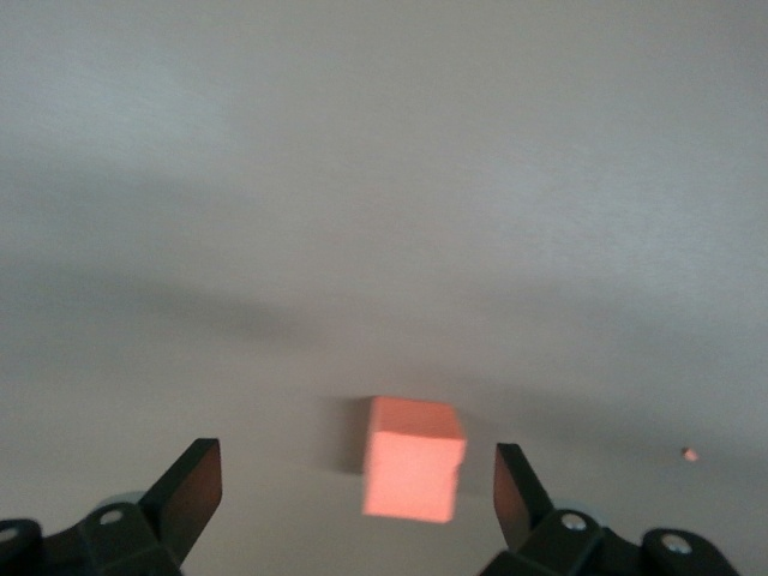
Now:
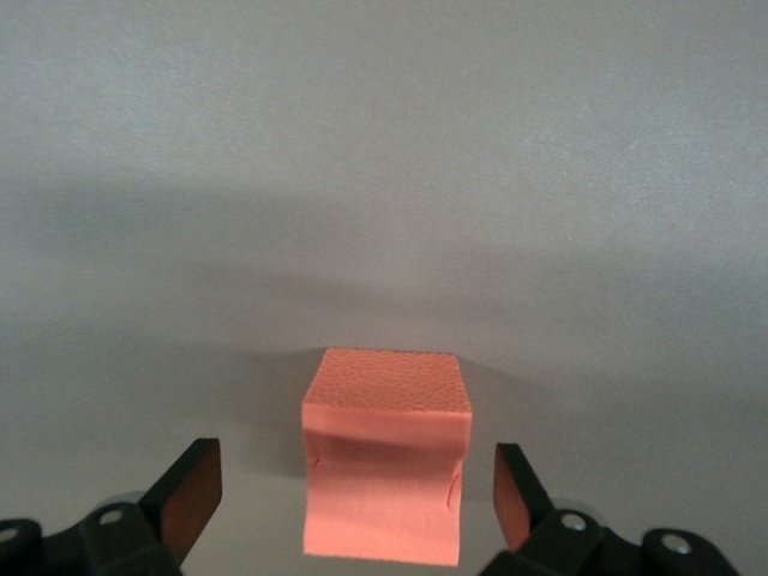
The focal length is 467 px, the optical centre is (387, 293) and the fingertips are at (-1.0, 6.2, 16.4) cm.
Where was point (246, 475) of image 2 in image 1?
[317, 472]
